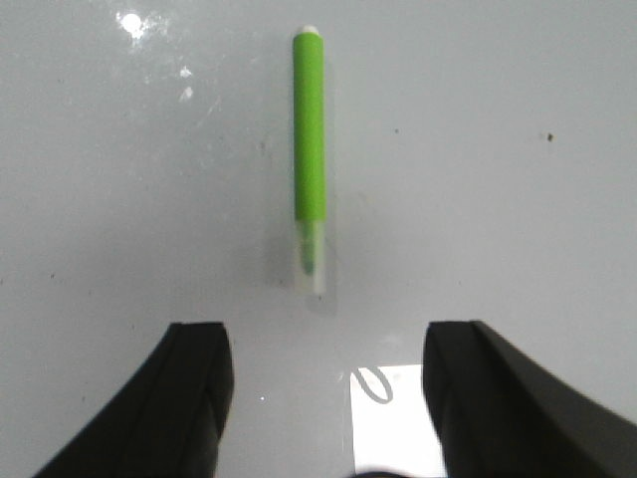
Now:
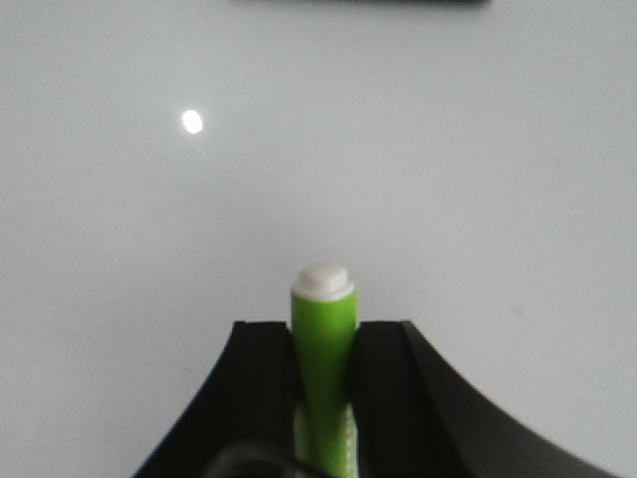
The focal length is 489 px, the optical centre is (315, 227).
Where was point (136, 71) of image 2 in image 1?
out of view
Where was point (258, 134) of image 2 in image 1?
out of view
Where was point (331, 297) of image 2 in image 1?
moved
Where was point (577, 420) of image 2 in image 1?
[435, 81]
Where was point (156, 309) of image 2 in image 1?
[48, 36]
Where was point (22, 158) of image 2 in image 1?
out of view
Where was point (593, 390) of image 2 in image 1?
[449, 54]
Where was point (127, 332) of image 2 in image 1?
[25, 59]
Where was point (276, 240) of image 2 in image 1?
out of view
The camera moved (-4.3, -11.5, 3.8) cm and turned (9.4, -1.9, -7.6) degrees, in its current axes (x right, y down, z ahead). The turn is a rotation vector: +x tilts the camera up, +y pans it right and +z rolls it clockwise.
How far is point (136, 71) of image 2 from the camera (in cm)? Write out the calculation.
Same point in image 1: out of view, so can't triangulate
Depth by eye ~ 27.5 cm
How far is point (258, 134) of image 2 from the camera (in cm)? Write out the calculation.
Same point in image 1: out of view, so can't triangulate
Depth by eye ~ 26.7 cm
